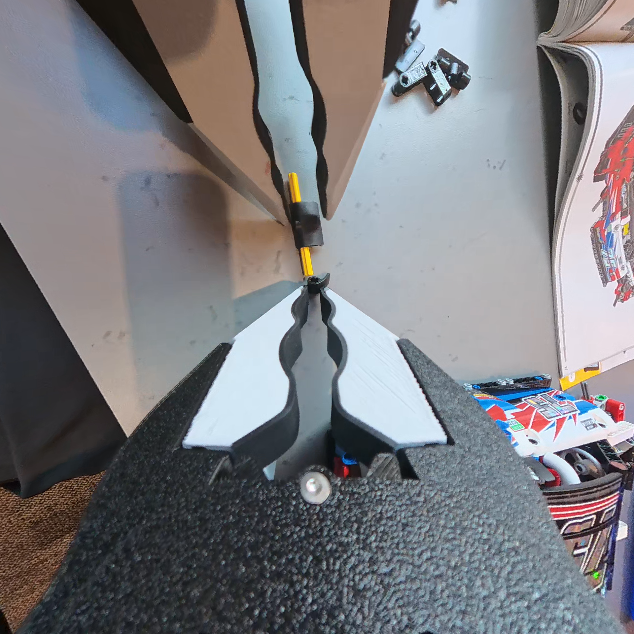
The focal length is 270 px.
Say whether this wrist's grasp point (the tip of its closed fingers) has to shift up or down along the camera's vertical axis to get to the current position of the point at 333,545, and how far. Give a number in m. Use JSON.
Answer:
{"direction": "down", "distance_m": 0.052}

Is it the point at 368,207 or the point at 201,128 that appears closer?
the point at 201,128

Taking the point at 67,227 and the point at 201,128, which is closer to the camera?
the point at 201,128

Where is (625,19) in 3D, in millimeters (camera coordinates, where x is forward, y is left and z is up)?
(169, -196, 189)

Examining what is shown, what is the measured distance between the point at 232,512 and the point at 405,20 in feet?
0.42

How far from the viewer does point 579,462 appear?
0.17 m

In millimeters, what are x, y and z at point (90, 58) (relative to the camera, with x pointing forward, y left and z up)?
(117, 99, 114)

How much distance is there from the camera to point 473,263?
0.19m

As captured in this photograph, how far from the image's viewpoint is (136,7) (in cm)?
6.6

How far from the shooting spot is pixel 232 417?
69 mm

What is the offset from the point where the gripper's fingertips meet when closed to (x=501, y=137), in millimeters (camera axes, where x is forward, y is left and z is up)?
(35, -131, 113)

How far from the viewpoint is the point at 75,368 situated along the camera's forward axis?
191 mm

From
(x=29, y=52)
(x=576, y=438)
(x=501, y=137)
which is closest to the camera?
(x=29, y=52)

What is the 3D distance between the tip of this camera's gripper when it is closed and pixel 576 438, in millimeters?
183

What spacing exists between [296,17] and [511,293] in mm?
214

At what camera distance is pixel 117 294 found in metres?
0.13

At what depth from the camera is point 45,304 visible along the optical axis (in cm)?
18.2

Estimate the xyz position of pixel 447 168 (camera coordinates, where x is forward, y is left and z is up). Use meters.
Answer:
(0.177, -0.087, 0.099)

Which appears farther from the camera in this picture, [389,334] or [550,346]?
[550,346]

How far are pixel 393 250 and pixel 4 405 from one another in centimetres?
28.1

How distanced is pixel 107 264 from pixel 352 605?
0.495ft

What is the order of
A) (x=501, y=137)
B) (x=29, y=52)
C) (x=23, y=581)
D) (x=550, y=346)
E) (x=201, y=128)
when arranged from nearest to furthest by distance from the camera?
(x=201, y=128)
(x=29, y=52)
(x=501, y=137)
(x=550, y=346)
(x=23, y=581)

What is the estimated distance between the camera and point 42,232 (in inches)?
4.62

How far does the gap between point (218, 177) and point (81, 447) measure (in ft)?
0.78

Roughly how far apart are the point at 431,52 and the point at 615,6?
0.356ft

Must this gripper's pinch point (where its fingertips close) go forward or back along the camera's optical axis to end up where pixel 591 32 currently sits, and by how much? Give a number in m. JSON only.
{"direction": "forward", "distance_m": 0.020}

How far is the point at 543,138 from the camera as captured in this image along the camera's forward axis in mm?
200
